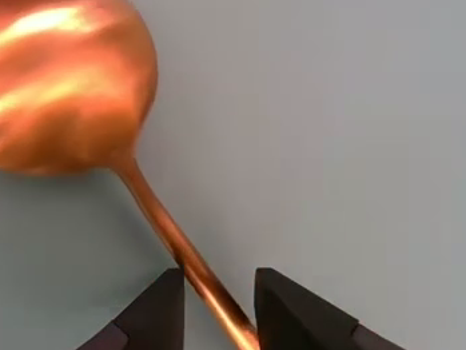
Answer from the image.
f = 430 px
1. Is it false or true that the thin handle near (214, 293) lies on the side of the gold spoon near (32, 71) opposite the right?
false
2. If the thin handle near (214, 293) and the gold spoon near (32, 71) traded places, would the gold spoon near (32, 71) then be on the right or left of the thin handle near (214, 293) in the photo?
right
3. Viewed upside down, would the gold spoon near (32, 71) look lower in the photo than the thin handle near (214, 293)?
yes
